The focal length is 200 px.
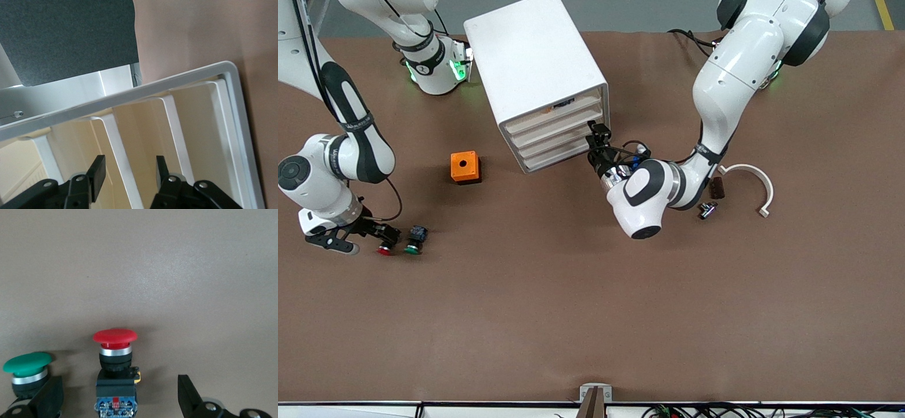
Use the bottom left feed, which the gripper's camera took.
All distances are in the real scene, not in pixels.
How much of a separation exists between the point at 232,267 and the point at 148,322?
0.099 m

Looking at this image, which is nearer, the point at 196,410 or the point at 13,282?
the point at 196,410

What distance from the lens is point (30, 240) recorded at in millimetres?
185

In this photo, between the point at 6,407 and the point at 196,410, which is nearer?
the point at 196,410

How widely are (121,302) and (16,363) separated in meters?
0.108

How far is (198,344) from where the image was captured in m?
0.197

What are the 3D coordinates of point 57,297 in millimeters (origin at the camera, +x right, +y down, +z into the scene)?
(-80, -16, 189)

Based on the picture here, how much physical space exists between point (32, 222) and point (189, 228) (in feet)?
0.503

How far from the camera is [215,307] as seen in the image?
0.196m

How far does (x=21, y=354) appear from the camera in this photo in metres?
0.190

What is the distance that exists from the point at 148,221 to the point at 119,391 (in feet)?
0.526

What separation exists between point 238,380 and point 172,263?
13.4 cm

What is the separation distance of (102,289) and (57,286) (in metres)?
0.044

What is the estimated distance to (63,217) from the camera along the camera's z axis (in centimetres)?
18.5

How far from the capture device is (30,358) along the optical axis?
178 millimetres

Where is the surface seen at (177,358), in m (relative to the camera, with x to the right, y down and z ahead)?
(0.038, 0.045, 0.197)

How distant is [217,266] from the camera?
0.636 ft

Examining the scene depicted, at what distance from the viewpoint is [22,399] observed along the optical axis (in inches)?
6.65

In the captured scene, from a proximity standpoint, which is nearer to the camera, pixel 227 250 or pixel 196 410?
pixel 196 410

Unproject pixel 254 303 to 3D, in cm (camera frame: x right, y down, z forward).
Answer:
(11.6, -0.9, 19.7)

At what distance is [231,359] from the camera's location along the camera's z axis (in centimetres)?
19.9
